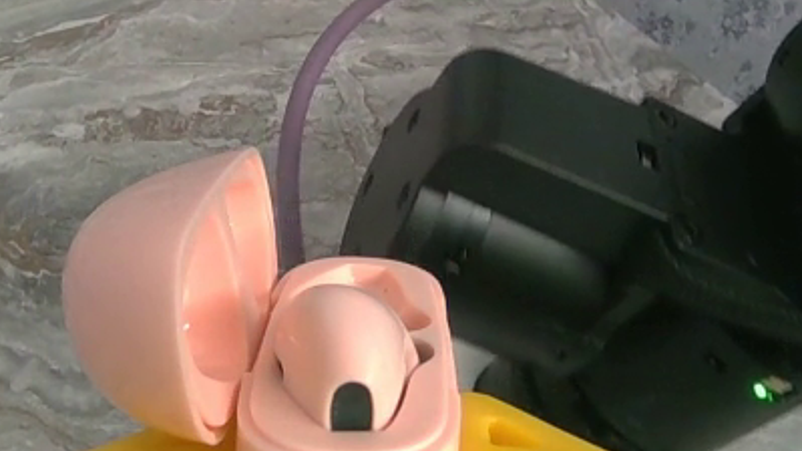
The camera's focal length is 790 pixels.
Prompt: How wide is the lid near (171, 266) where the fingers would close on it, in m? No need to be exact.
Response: 0.02 m or so.

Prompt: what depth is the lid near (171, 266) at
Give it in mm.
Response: The camera is 64 mm from the lid near (171, 266).

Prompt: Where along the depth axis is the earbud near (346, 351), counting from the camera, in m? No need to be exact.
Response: Maybe 0.07 m.

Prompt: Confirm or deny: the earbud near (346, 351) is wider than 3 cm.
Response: nope

